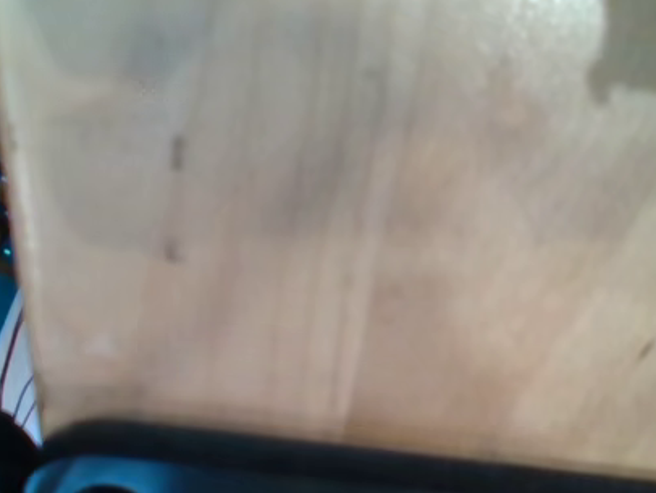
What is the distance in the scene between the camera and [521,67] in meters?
0.10

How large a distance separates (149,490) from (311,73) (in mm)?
69

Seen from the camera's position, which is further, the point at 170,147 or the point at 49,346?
the point at 49,346

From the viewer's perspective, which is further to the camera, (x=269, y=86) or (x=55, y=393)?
(x=55, y=393)

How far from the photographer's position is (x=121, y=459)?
13.5 centimetres

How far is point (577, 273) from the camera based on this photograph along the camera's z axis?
11.7 centimetres

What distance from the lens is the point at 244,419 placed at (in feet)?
0.45

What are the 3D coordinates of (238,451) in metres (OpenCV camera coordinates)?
(-0.013, 0.029, 0.138)

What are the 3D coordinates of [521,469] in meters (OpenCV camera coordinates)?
(0.027, 0.032, 0.140)

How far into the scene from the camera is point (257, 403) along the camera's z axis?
13.4 cm

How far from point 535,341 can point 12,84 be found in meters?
0.07

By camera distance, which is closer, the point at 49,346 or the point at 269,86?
the point at 269,86

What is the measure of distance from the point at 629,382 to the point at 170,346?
0.06m

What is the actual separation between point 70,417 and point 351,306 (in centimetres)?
4.6

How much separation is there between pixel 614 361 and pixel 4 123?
0.259 ft

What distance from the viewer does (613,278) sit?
0.12m

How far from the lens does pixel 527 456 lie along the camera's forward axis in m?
0.14

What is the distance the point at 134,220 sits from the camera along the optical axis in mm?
114

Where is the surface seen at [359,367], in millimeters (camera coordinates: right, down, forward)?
(4, 16, 129)

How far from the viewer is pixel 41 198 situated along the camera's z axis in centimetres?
11.3

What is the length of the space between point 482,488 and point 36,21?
3.38 inches
